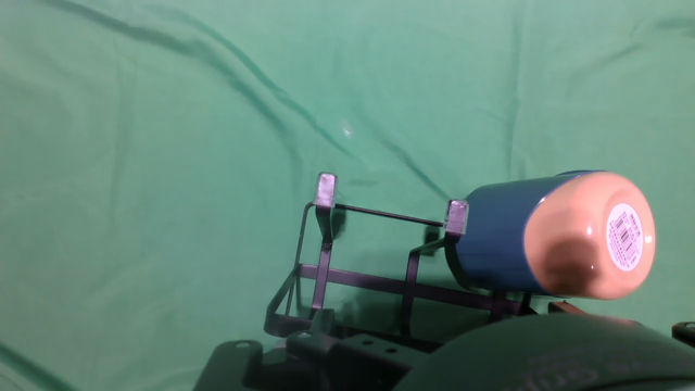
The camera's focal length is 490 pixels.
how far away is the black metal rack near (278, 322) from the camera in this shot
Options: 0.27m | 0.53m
0.27m
